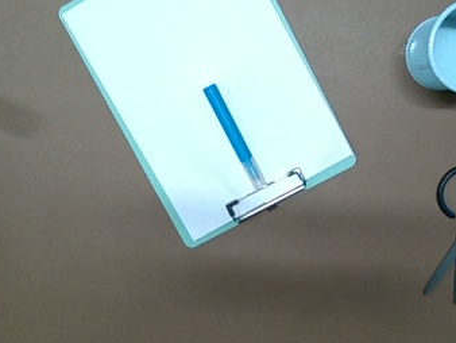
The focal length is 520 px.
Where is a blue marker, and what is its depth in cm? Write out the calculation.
Pixel: (213, 95)
Edge pixels: (208, 85), (261, 187)
Apparent size = sqrt((261 - 208)**2 + (187 - 85)**2) = 115 px
True size ~ 12.9 cm
Distance = focal length * true size / apparent size = 520 * 12.9 / 115 = 58.3 cm
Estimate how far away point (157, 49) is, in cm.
58.7
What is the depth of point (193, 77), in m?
0.589
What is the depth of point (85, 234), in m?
0.616
